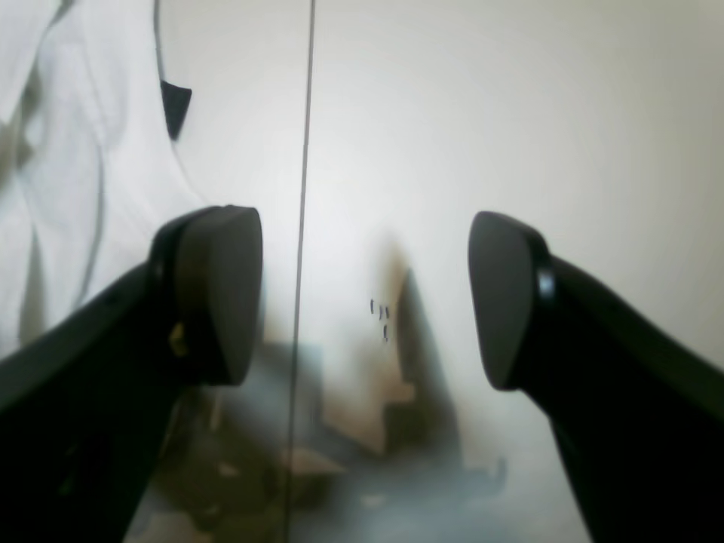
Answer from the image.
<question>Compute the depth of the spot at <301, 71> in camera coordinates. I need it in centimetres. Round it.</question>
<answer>16 cm</answer>
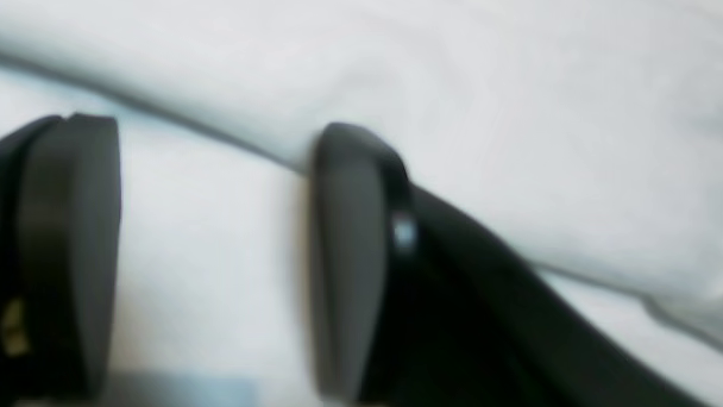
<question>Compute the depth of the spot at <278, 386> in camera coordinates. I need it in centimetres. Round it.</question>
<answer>11 cm</answer>
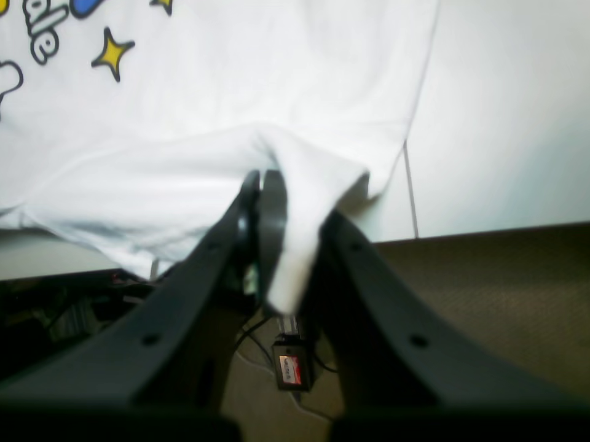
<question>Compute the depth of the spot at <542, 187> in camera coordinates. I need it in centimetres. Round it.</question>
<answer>16 cm</answer>
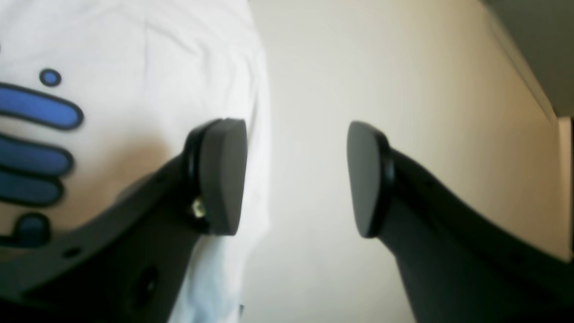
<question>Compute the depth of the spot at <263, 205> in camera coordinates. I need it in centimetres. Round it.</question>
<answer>25 cm</answer>
